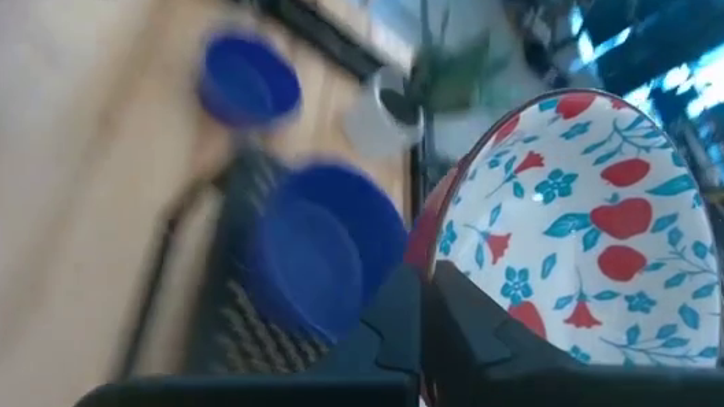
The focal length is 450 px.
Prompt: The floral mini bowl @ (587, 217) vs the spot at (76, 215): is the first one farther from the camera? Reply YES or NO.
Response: NO

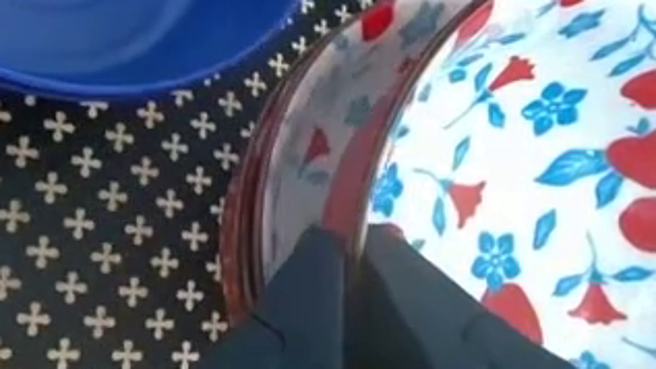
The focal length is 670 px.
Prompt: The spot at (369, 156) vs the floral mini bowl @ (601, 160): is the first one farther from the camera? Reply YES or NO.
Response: NO

